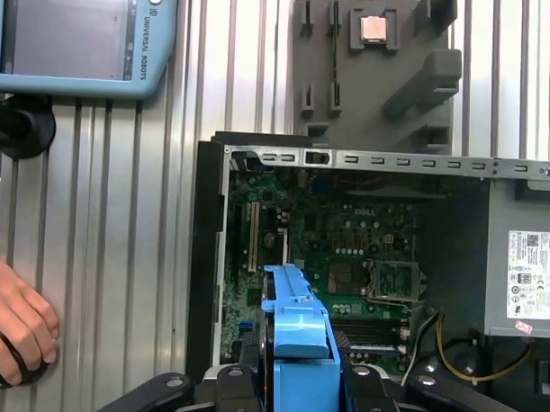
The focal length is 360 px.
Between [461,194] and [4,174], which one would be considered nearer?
[461,194]

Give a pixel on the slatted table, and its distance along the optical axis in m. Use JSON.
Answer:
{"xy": [119, 262], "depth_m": 0.462}

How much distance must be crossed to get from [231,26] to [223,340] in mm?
411

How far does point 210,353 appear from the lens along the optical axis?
29.0 centimetres

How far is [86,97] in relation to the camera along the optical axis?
1.539ft

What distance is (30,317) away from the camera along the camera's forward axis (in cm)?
40.7

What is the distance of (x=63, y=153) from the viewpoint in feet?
1.526

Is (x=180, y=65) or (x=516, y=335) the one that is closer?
(x=516, y=335)

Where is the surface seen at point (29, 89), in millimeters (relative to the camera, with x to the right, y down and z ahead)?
(-306, -145, 437)

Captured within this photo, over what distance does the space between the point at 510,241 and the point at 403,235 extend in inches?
5.72

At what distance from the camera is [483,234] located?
323 mm

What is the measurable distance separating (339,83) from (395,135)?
0.329ft

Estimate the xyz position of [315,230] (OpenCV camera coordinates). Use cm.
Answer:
(5.1, 3.1, 45.2)

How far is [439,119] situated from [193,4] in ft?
1.194

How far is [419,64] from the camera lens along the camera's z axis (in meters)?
0.475

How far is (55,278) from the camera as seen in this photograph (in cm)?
45.8

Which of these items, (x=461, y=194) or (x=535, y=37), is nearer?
(x=461, y=194)

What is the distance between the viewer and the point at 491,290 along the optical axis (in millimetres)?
315
